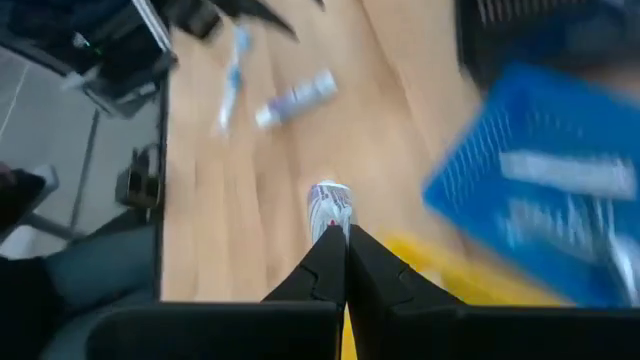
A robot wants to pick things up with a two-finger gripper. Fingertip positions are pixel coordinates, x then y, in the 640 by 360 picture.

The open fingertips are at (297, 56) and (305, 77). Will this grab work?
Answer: No

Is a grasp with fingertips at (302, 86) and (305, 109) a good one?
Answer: Yes

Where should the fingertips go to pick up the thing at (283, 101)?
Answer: [[302, 80], [314, 114]]

